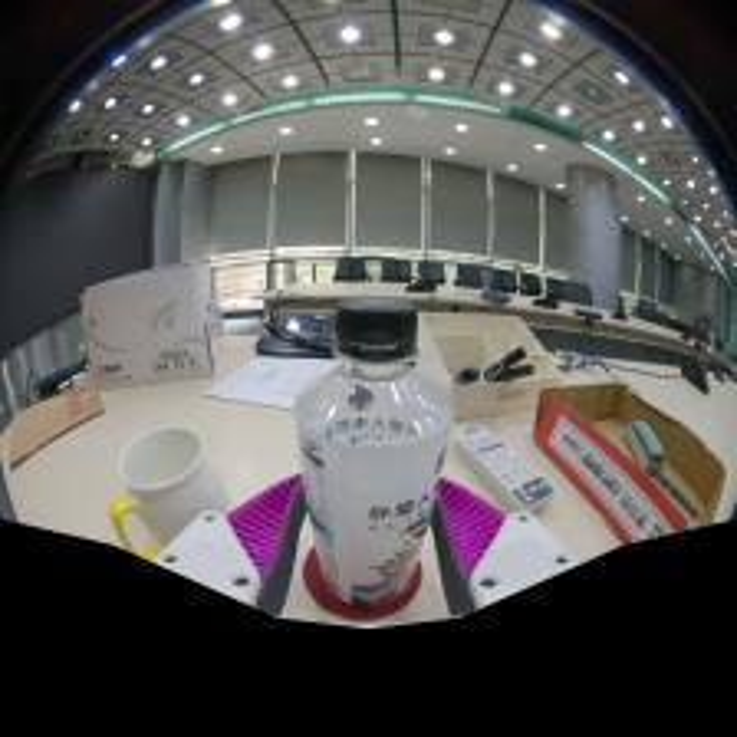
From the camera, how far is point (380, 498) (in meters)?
0.092

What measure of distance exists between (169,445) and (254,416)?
7.53 inches

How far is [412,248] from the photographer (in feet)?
15.808

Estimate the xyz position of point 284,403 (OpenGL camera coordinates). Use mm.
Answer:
(-130, -55, -420)

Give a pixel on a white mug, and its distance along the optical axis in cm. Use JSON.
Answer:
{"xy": [166, 485], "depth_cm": 13.7}

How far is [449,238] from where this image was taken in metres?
4.794

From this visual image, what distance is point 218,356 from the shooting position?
23.35 inches

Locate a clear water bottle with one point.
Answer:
(370,445)

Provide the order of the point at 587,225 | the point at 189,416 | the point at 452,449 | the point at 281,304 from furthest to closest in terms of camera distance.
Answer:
the point at 587,225 → the point at 281,304 → the point at 189,416 → the point at 452,449

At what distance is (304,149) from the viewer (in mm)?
3772

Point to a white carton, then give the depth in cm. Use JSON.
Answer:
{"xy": [149, 324], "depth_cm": 41.8}

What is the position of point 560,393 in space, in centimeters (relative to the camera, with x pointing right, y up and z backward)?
(25.8, -3.5, -32.6)

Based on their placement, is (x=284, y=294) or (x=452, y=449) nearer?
(x=452, y=449)

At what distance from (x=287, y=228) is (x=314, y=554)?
5160 millimetres

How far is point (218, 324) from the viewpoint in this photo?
633 millimetres

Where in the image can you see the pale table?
(83,462)

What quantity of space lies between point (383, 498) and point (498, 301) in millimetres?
1829

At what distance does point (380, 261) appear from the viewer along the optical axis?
466.1 cm

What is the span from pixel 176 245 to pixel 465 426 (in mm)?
4916

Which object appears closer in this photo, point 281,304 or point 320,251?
point 281,304

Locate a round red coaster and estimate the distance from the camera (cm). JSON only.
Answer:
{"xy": [330, 597], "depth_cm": 15.0}

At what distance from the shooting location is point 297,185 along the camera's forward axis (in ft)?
13.745

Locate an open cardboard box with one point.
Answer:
(626, 445)
